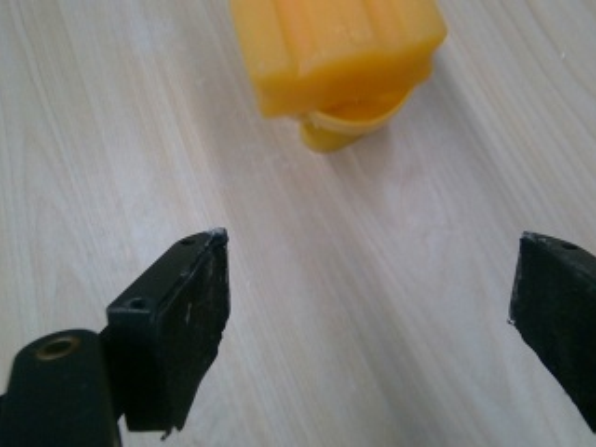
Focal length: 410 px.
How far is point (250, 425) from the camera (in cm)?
18.2
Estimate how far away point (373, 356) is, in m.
0.190
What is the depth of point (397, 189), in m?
0.215
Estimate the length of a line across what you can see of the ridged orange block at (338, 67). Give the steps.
Physical size ≈ 6.8 cm
Edges: (246, 67), (431, 67)
Apparent size = 431 - 246 = 185 px
